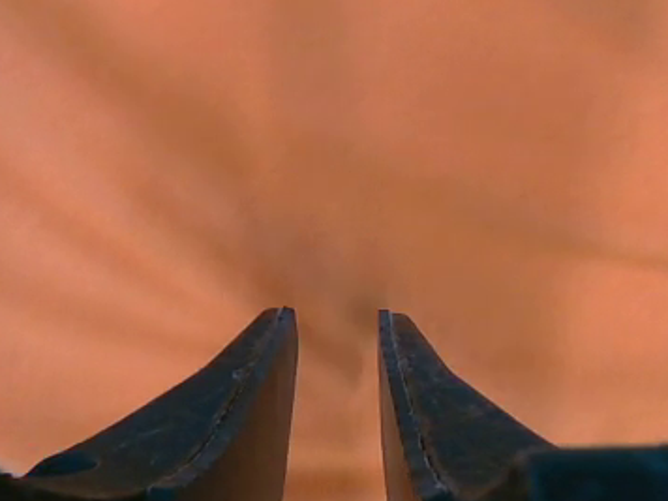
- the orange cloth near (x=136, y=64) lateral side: left
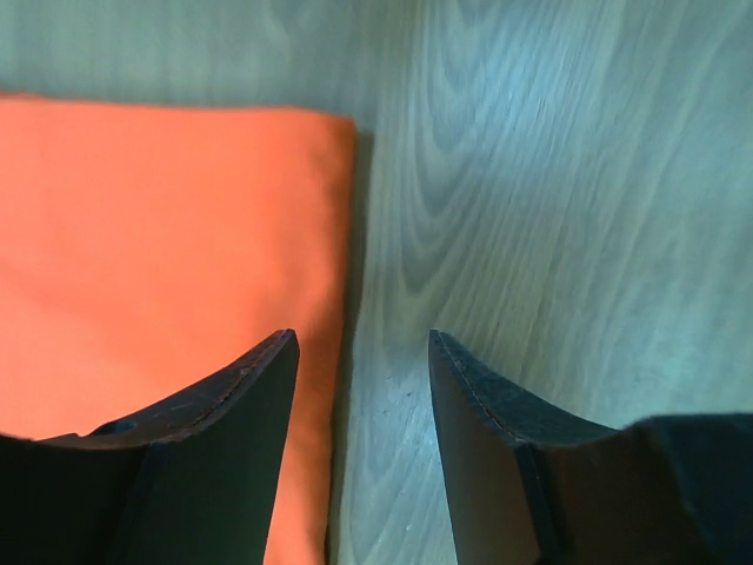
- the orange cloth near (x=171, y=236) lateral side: left
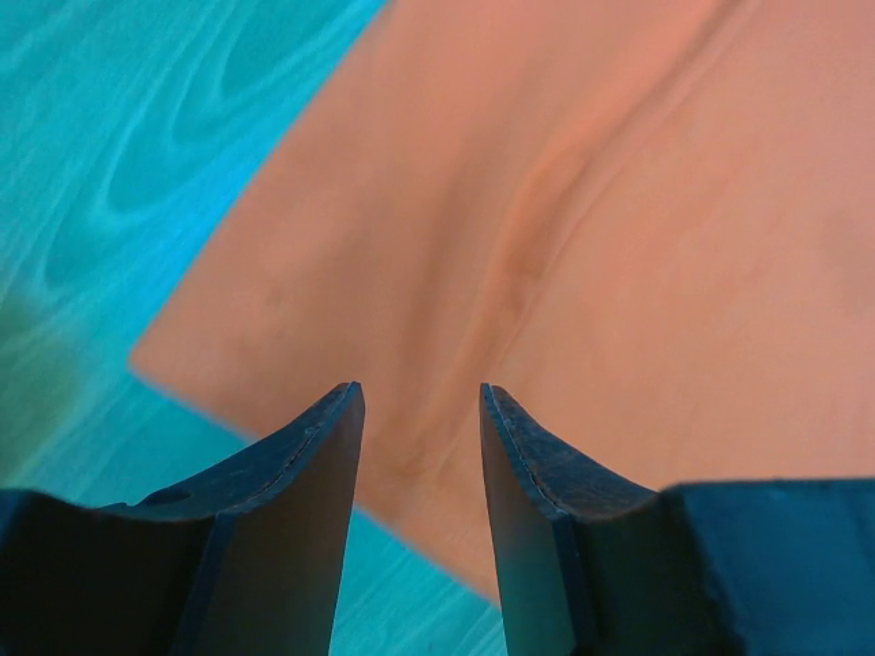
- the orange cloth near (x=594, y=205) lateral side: right
